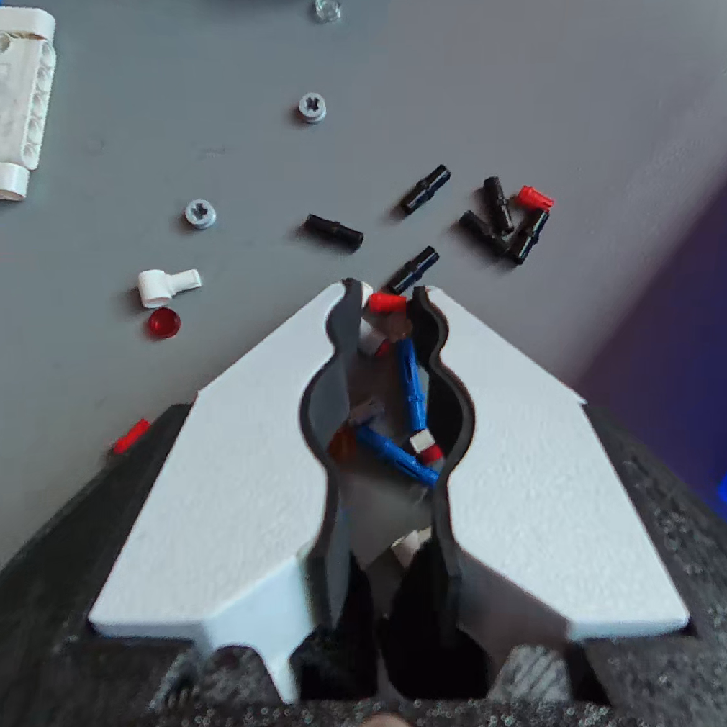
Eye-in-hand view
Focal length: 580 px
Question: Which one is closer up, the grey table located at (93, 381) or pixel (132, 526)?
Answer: The closer one is pixel (132, 526).

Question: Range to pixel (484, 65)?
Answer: I'd estimate 16.8 centimetres.

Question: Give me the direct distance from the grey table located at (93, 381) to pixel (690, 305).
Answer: They're about 16.3 centimetres apart.

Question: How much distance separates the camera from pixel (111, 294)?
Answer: Roughly 16.4 centimetres.

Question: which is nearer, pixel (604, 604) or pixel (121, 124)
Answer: pixel (604, 604)

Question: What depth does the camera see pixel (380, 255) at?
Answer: It's about 16.1 centimetres away.

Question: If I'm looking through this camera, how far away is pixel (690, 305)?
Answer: 15.3 centimetres from the camera.

